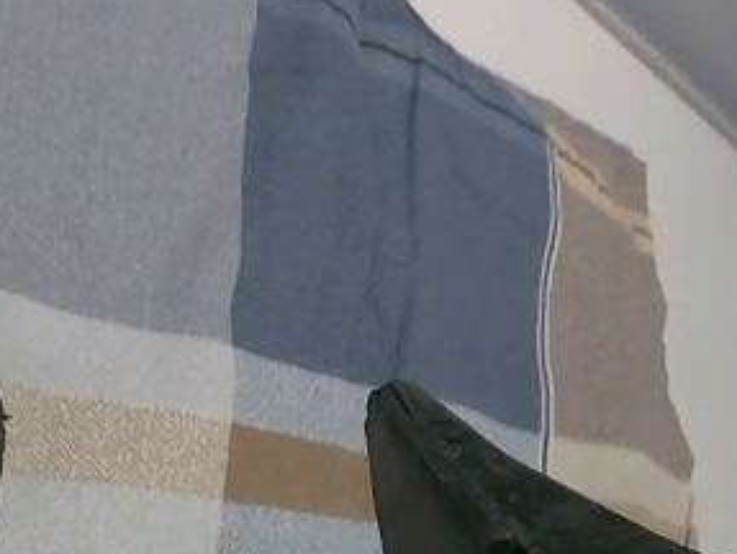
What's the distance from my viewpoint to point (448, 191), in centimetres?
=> roughly 52.0 centimetres
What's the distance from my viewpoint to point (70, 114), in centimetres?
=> roughly 34.4 centimetres
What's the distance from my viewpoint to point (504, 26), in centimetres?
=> roughly 64.1 centimetres
